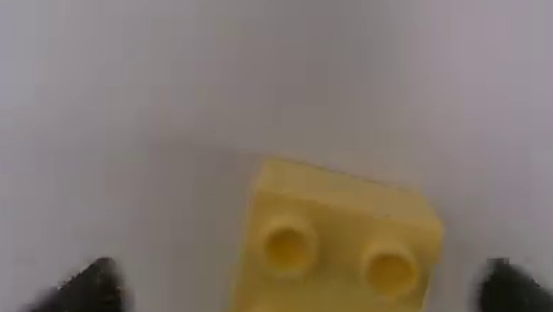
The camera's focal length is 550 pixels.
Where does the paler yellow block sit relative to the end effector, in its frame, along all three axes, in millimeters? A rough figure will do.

right 6 millimeters, then up 14 millimeters, then back 6 millimeters

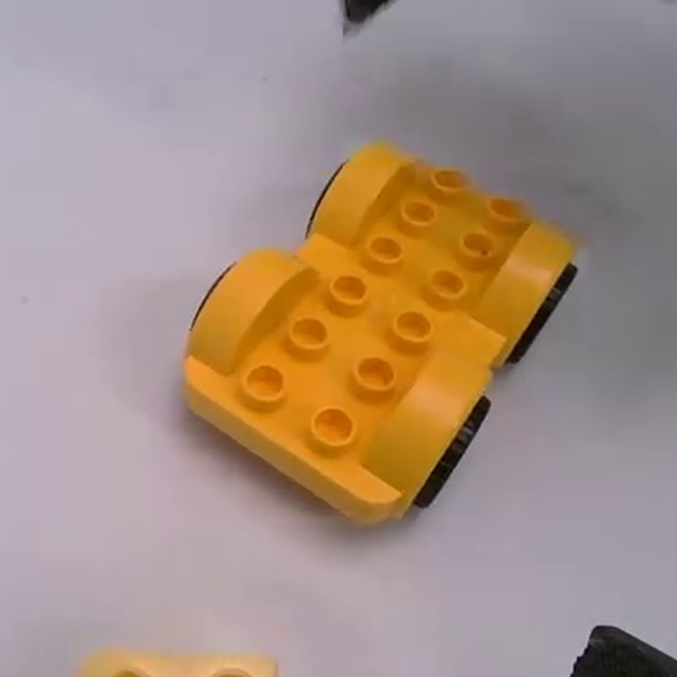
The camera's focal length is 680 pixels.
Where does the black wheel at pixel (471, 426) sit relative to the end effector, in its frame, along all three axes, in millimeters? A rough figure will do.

right 43 millimeters, then up 15 millimeters, then forward 46 millimeters

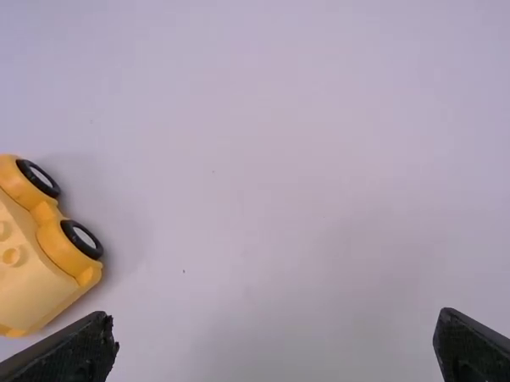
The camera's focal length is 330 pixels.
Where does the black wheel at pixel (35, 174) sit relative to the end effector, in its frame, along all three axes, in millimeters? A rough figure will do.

left 132 millimeters, then up 10 millimeters, then forward 100 millimeters

